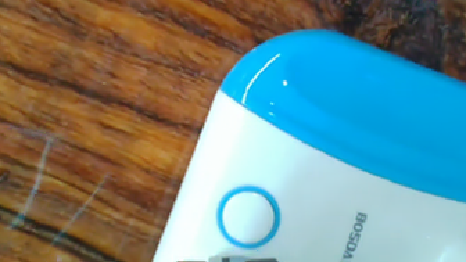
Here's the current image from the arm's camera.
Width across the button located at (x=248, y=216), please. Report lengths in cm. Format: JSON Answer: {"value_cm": 2.5}
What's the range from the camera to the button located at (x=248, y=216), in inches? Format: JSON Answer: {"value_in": 10.2}
